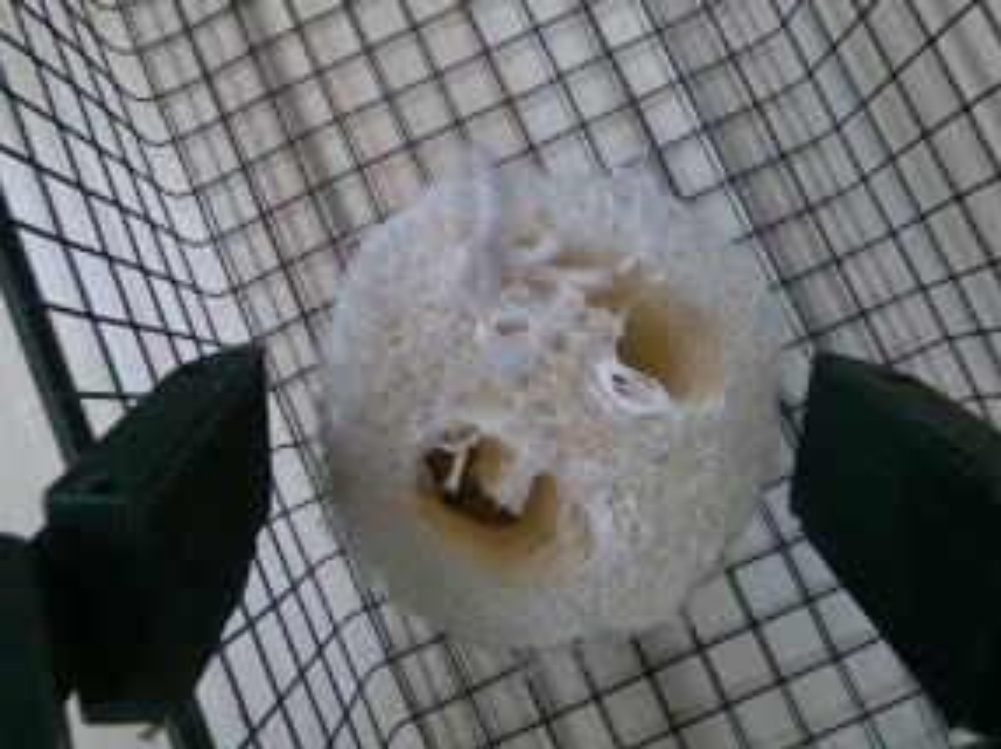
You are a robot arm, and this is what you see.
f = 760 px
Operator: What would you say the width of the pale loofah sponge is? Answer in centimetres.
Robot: 6 centimeters
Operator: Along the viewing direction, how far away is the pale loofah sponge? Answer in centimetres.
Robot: 9 centimeters
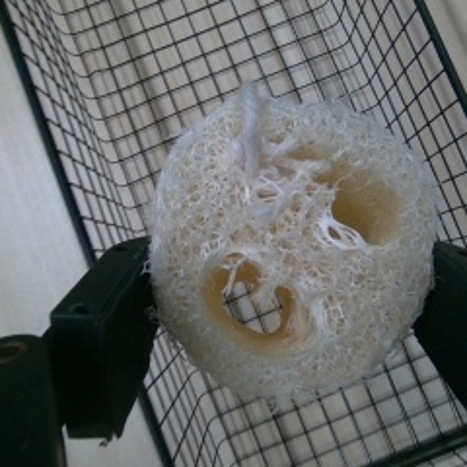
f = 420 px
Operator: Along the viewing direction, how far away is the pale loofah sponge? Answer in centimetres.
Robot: 7 centimeters
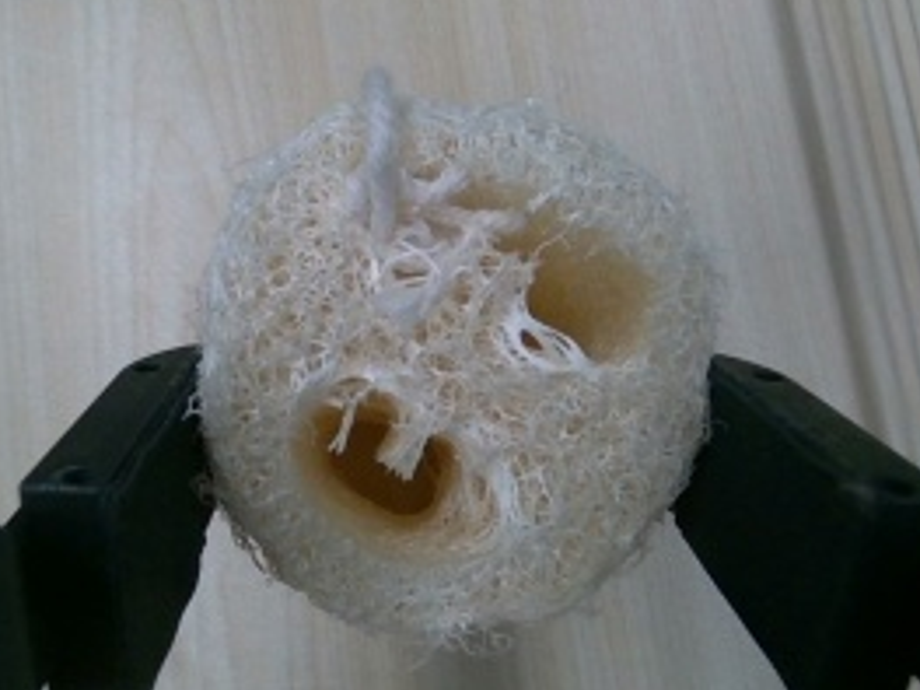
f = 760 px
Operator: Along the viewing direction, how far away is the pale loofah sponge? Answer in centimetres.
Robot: 7 centimeters
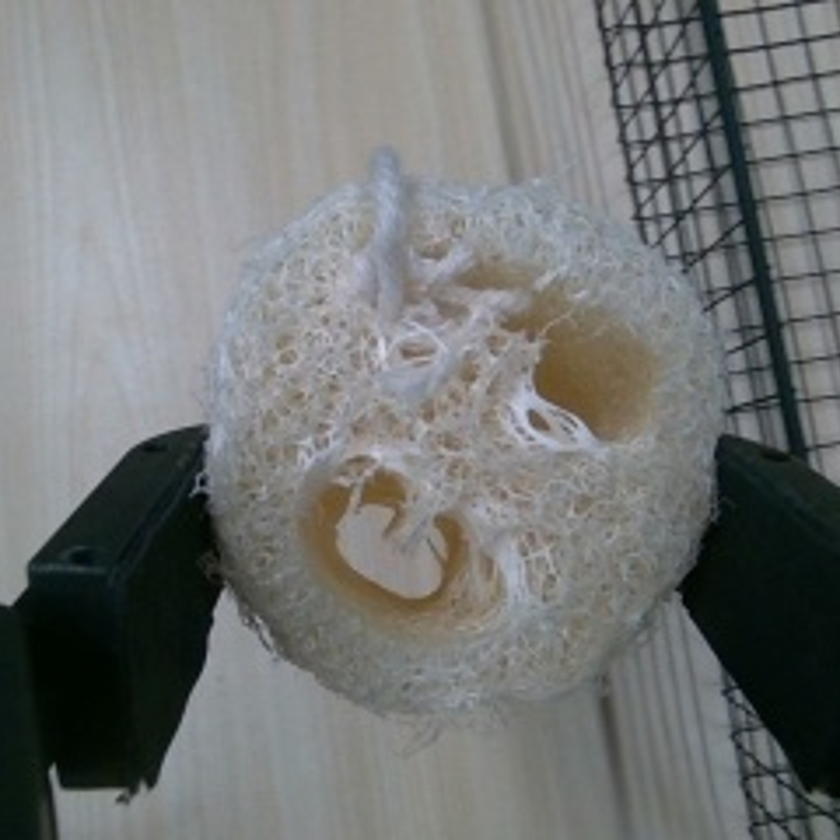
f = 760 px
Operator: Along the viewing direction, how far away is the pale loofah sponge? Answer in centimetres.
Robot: 7 centimeters
